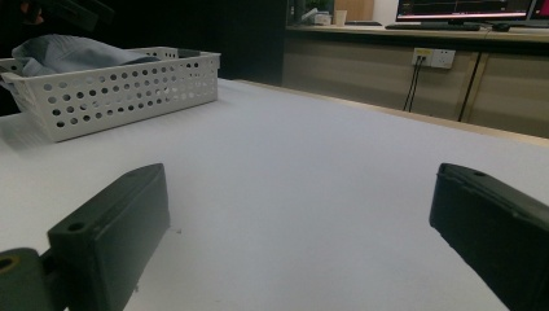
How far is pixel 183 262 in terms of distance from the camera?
0.627 ft

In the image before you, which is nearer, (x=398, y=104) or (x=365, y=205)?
(x=365, y=205)

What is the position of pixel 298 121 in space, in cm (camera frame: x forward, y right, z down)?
(42.4, 3.7, -5.1)

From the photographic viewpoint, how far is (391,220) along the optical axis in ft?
0.73

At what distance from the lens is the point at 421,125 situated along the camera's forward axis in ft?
1.33

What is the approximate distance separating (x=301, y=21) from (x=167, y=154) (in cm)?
172.1

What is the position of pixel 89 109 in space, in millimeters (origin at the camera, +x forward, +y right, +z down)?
(371, -244, -60)

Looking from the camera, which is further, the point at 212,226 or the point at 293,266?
the point at 212,226

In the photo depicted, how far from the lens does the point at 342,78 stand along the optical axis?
1603 mm

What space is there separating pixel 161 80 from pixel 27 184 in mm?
223

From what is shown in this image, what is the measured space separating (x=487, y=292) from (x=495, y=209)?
0.14 m

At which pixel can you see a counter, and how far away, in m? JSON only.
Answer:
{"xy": [416, 39], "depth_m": 1.284}

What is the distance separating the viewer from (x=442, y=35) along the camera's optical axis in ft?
3.96

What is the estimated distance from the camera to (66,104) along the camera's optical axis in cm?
34.9

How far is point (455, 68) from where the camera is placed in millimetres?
1240

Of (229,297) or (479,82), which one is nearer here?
(229,297)

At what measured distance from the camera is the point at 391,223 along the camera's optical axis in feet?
0.73

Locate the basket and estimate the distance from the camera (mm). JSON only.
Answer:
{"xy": [122, 95], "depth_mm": 395}

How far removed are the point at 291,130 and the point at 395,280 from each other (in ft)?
0.82
